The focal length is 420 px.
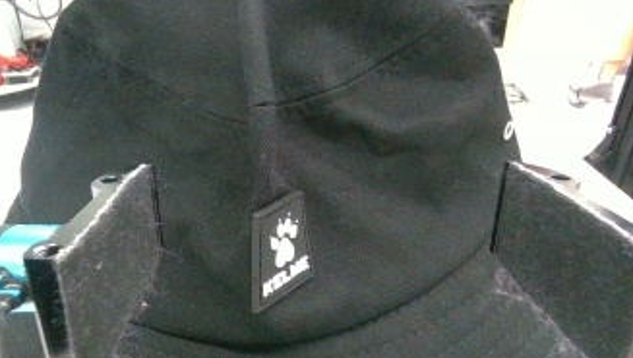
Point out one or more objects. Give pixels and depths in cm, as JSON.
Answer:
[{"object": "small paw label", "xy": [281, 250], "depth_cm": 13.4}]

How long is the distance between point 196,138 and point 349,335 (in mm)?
90

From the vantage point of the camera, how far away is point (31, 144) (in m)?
0.172

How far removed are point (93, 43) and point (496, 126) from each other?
6.55 inches

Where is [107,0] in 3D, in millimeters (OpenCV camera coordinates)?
(-81, -69, 154)

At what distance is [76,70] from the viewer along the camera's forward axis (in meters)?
0.162

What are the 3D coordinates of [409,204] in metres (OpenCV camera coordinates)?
(0.035, 0.010, 0.164)

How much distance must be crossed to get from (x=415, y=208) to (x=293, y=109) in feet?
0.197

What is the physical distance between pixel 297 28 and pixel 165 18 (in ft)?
0.166

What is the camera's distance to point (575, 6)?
238.6 cm

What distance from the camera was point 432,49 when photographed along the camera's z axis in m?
0.162

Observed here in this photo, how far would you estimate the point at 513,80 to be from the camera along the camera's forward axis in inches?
104.04

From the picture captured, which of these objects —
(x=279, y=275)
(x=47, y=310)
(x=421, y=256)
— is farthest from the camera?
(x=421, y=256)

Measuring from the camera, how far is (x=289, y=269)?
0.138 m

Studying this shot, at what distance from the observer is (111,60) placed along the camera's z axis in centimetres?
15.9

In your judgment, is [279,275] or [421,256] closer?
[279,275]

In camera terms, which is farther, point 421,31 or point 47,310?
point 421,31

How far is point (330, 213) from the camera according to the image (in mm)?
154
